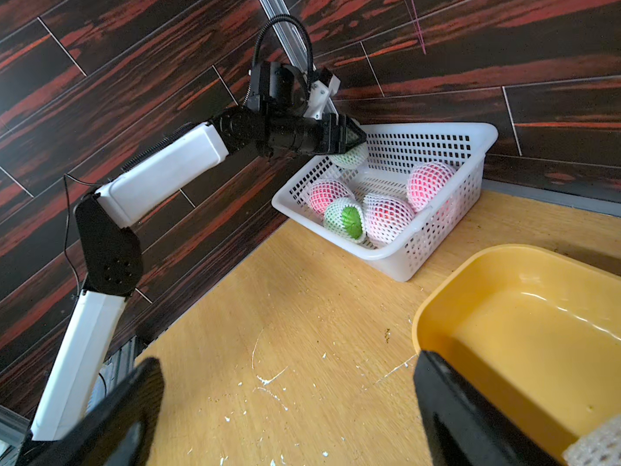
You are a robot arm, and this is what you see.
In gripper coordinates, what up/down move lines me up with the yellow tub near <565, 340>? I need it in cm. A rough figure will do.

15 centimetres down

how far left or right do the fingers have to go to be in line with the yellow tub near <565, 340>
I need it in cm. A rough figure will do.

27 centimetres right

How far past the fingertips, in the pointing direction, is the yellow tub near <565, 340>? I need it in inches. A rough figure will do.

around 5 inches

